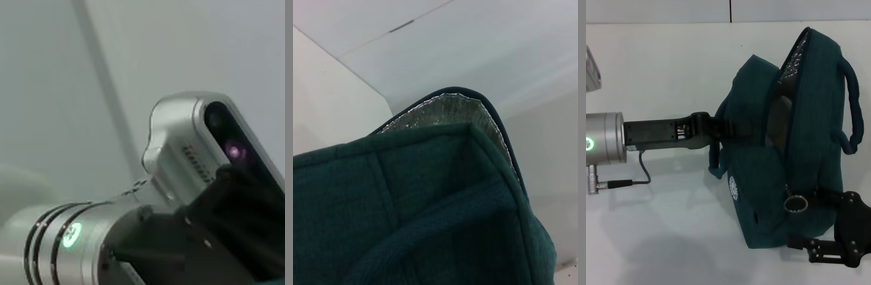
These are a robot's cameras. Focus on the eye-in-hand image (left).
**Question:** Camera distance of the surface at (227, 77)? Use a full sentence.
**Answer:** The picture puts the surface at (227, 77) at a depth of 1.060 meters.

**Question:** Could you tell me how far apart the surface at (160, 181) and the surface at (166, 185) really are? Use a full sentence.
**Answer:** A straight line from the surface at (160, 181) to the surface at (166, 185) would be 0.004 meters long.

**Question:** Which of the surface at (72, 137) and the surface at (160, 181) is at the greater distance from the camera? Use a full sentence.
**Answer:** Of the surface at (72, 137) and the surface at (160, 181), the more distant from the viewpoint is the surface at (72, 137).

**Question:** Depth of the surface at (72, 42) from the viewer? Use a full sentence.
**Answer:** The surface at (72, 42) is at a depth of 1.478 meters.

